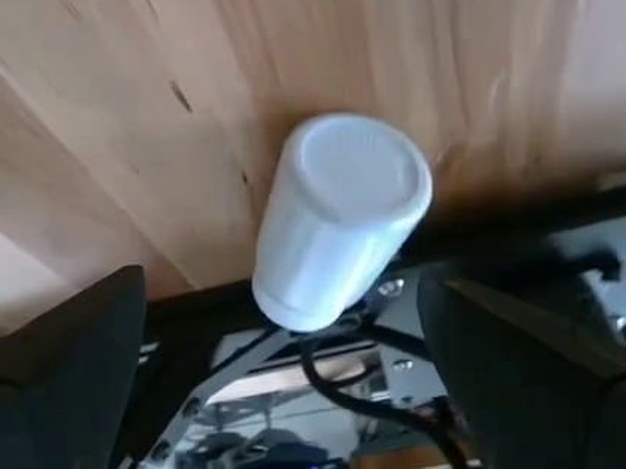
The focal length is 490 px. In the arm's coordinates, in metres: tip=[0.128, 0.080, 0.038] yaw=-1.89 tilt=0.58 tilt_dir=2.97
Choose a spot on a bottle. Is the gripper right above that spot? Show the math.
Bottle: pixel (338, 223)
Going straight down, the gripper lands at: (269, 151)
Offset right in the picture: about 0.015 m
Offset up in the picture: about -0.004 m
Picture right, in the arm's axes = (cos(yaw), sin(yaw)) = (cos(-1.89), sin(-1.89)) = (-0.314, -0.949)
Picture up, in the arm's axes = (-sin(yaw), cos(yaw)) = (0.949, -0.314)
Move = offset right * picture right + offset up * picture up = 0.015 * (-0.314, -0.949) + (-0.004) * (0.949, -0.314) = (-0.009, -0.013) m
New position = tip + move = (0.128, 0.080) + (-0.009, -0.013) = (0.119, 0.067) m
Distance to move = sqrt((-0.009)^2 + (-0.013)^2) = 0.016 m
Lined up (within 0.02 m)? 0.016 < 0.02, so yes
